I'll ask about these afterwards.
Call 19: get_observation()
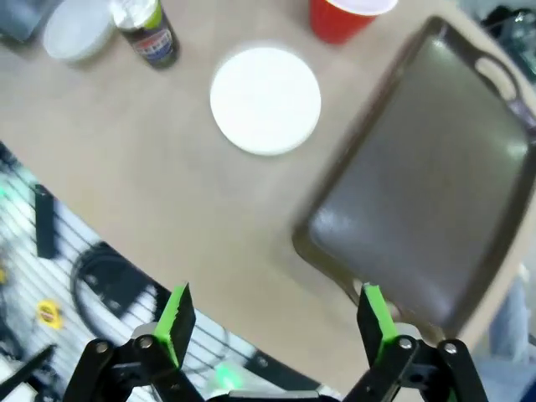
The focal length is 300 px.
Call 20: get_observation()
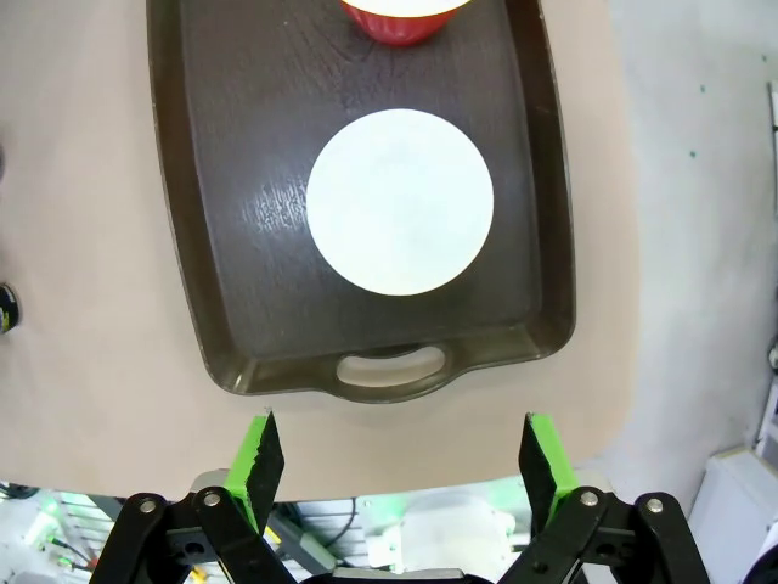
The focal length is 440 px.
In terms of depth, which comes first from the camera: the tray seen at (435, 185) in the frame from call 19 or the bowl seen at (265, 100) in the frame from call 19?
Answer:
The bowl is closer to the camera.
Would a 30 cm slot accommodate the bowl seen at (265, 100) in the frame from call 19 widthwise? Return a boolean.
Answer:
True
